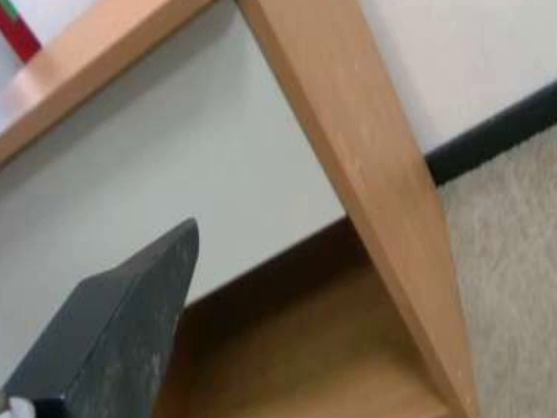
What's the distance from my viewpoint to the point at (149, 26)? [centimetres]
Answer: About 28.5 cm.
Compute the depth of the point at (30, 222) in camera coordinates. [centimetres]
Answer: About 40.4 cm.
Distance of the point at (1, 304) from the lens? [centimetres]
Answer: About 45.4 cm.
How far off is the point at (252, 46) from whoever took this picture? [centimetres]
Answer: About 30.5 cm.
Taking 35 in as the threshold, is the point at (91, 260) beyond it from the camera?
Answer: No.
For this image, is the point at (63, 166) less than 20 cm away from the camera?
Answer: No.
